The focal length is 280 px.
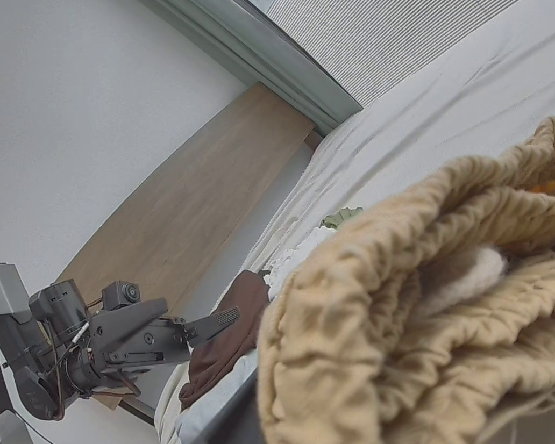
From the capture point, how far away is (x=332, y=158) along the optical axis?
1023 mm

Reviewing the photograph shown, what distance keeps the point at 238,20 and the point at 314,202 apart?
3.160 ft

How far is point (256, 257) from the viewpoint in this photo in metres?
0.925

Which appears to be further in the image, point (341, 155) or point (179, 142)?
point (179, 142)

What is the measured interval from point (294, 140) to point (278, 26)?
1.924ft

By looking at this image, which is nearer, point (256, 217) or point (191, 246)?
point (191, 246)

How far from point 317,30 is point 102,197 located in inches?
45.74

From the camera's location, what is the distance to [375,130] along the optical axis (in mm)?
815

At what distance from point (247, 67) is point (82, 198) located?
38.30 inches

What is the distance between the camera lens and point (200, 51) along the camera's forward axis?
1338 mm

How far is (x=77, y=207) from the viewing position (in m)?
0.926

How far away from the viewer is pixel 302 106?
1.354m

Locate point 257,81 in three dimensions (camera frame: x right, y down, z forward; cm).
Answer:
(-11.5, -72.8, 136.1)

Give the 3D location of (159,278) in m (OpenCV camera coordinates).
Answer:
(-0.411, 0.197, 0.941)

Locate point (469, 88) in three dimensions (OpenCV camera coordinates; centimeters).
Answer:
(39.4, -27.7, 45.8)

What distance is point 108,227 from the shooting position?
922mm

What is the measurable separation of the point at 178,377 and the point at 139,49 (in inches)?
55.64

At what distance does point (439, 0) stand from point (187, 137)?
118.2cm

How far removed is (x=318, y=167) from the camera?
3.599ft

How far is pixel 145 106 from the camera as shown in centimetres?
113.8
